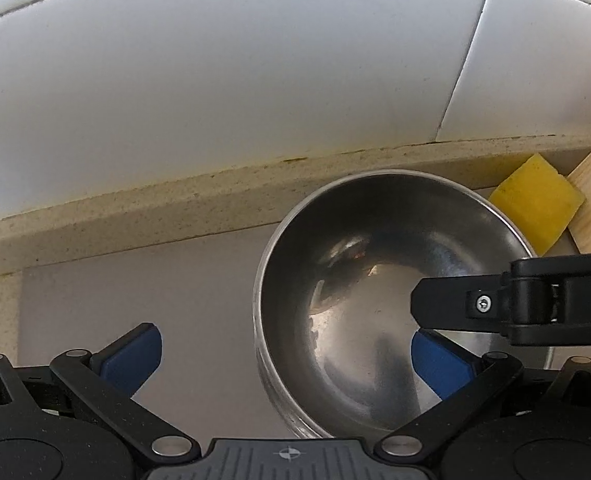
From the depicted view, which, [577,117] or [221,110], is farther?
[577,117]

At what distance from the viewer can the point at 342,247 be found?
0.153 meters

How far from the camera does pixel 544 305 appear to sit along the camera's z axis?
0.066 m

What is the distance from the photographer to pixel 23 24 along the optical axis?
112mm

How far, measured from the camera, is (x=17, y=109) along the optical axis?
0.473 feet

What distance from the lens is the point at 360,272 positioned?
0.509 feet

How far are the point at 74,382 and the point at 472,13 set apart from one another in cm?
22.6

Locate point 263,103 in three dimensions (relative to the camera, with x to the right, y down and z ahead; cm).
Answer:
(-1.6, -7.0, 19.0)

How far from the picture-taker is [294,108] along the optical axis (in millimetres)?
198

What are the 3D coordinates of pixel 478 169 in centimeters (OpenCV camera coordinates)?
(13.3, -5.1, 25.7)

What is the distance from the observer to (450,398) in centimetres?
7.4

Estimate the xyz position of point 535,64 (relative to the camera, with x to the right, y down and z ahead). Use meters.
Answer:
(0.157, -0.114, 0.199)

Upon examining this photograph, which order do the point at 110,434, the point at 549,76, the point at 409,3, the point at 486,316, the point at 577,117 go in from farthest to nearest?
the point at 577,117 > the point at 549,76 > the point at 409,3 > the point at 486,316 > the point at 110,434

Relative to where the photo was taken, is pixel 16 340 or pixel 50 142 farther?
pixel 16 340

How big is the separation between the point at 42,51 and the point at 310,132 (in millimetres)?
148

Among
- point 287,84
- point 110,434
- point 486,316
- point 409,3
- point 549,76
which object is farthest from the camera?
point 549,76

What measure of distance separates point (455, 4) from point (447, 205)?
4.13 inches

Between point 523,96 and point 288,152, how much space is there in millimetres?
170

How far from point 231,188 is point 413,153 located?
11.9 centimetres

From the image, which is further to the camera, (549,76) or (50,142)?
(549,76)

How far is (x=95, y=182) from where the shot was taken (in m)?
0.202

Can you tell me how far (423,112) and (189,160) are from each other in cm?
14.3

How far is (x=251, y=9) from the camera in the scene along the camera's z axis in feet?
0.469
